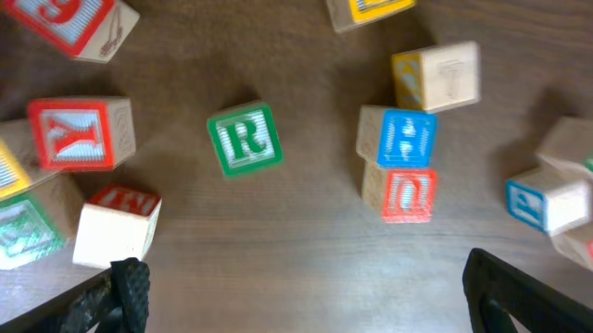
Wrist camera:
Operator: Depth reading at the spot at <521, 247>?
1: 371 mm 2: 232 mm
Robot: 2
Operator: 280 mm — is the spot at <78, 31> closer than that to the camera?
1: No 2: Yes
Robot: 2
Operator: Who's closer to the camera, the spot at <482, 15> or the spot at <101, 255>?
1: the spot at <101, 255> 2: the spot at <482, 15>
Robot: 1
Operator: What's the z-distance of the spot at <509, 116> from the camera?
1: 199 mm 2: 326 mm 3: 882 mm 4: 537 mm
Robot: 1
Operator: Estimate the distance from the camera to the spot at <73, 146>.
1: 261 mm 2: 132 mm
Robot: 2
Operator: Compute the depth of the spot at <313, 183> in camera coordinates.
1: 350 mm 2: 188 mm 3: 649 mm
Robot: 2
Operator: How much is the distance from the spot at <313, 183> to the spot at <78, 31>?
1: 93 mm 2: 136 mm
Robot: 2
